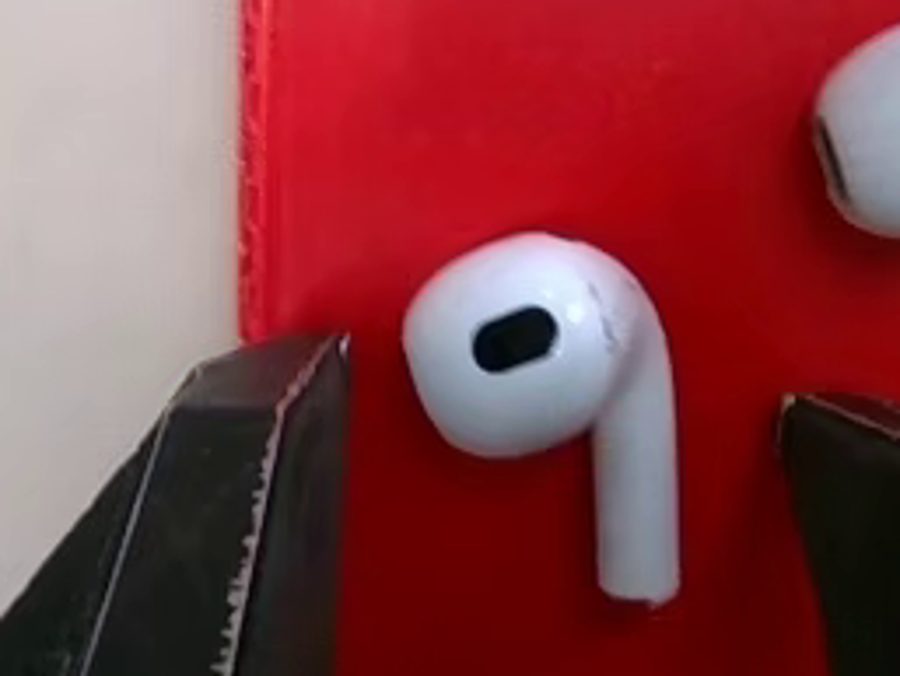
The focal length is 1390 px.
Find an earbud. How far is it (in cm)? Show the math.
Pixel: (534, 338)
Edge pixels: (446, 268), (679, 491)
Size in the image = sqrt((679 - 446)^2 + (491 - 268)^2) = 323 px
Real size ≈ 2.4 cm
Distance from the camera = focal length * real size / size in the image = 1390 * 2.4 / 323 = 10.3 cm
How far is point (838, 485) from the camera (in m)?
0.099
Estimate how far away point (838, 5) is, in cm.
10.1
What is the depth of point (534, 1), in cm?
9.9
